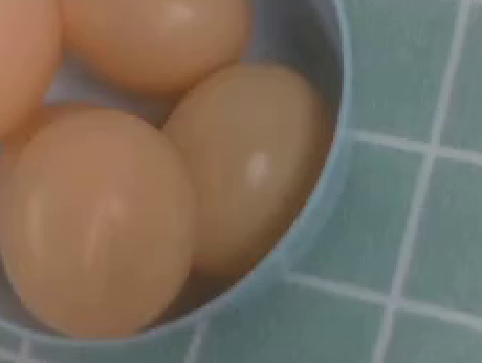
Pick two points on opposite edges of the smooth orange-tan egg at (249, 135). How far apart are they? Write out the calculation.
Physical size: about 4.5 cm
Edge pixels: (234, 65), (274, 241)
Size in the image = sqrt((274 - 234)^2 + (241 - 65)^2) = 180 px
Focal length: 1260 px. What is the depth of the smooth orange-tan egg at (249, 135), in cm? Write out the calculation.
Depth = focal length * physical size / size in the image = 1260 * 4.5 / 180 = 31.5 cm
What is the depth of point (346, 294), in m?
0.318
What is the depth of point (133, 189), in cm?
26.5
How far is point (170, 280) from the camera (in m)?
0.272
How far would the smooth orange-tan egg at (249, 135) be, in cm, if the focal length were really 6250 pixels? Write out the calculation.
Depth = focal length * physical size / size in the image = 6250 * 4.5 / 180 = 156.2 cm
